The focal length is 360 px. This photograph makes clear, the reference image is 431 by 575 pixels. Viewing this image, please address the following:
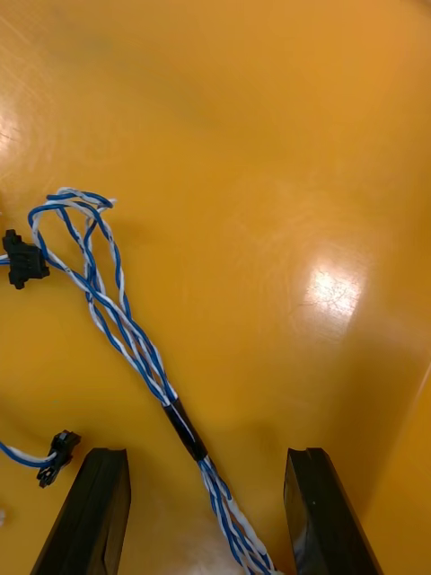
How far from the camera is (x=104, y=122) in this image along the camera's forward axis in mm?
101

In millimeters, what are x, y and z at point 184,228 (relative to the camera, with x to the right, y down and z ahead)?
(-7, -17, 105)

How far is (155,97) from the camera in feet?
0.337

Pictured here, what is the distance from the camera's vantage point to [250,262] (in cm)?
10.9

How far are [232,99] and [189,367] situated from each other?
8.2 cm

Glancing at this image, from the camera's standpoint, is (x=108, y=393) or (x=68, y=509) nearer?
(x=68, y=509)

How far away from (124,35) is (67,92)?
0.92 inches

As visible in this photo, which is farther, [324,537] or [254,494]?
[254,494]

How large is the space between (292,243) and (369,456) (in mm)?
76

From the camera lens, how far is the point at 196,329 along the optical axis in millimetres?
107

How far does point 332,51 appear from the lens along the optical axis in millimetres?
111

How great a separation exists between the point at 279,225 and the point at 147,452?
8.0 cm

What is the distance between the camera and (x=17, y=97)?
0.096m

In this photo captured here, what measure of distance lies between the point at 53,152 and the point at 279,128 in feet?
0.221

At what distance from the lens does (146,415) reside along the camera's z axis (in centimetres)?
10.5

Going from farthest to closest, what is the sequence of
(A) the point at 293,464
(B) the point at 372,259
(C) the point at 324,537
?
(B) the point at 372,259 > (A) the point at 293,464 > (C) the point at 324,537

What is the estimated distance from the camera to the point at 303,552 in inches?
3.30

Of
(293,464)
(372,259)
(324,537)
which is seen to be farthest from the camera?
(372,259)

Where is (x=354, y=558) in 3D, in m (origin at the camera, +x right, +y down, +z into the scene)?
(0.029, 0.054, 0.069)

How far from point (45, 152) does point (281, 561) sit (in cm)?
14.5

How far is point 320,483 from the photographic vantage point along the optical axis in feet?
0.290

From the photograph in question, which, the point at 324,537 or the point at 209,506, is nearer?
the point at 324,537

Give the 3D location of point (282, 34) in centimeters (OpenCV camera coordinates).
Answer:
(2.3, -7.8, 10.9)
